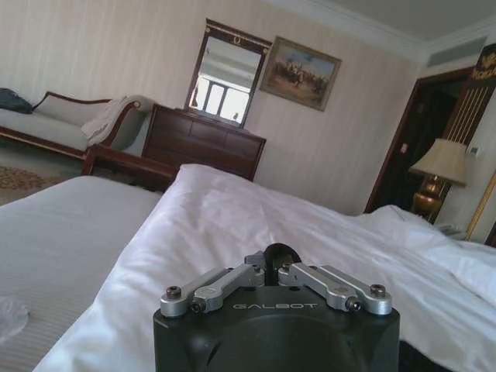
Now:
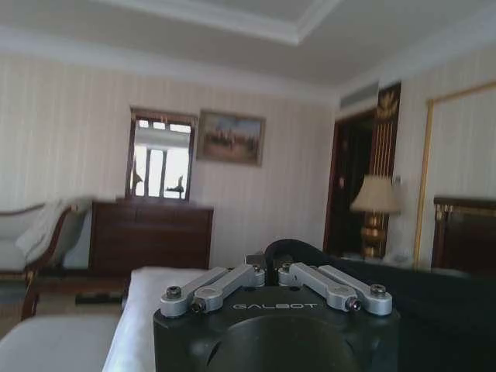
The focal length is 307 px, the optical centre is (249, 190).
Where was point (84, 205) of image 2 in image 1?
[146, 105]
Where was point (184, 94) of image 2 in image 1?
[263, 16]
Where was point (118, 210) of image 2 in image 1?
[176, 118]
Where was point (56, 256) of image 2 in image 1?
[113, 147]
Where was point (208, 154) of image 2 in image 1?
[273, 86]
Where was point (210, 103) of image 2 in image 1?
[287, 32]
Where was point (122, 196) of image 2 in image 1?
[181, 108]
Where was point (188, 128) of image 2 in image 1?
[258, 57]
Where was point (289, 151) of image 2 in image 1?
[357, 102]
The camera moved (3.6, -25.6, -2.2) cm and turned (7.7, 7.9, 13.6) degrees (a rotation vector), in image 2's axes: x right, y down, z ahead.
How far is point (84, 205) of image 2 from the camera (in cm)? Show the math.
Same point in image 1: (146, 105)
Lens distortion: small
With the camera's turn undone = (146, 105) rotated by (-7.7, -7.9, -13.6) degrees = (86, 176)
Parallax in y = 176 - 205 = -29 px
Pixels from centre = 176 - 190 = -14 px
Depth = (focal length × move down - pixels from centre × move ahead) / parallax = (307 × (-25.6) - (-14) × (-2.2)) / (-29) = (-7859.2 - 30.8) / (-29) = -7890 / (-29) = 272.1 cm
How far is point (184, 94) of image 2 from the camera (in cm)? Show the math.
Same point in image 1: (263, 16)
Lens distortion: small
With the camera's turn undone = (263, 16) rotated by (-7.7, -7.9, -13.6) degrees = (187, 71)
Parallax in y = 71 - 94 = -23 px
Pixels from centre = 71 - 190 = -119 px
Depth = (focal length × move down - pixels from centre × move ahead) / parallax = (307 × (-25.6) - (-119) × (-2.2)) / (-23) = (-7859.2 - 261.8) / (-23) = -8121 / (-23) = 353.1 cm
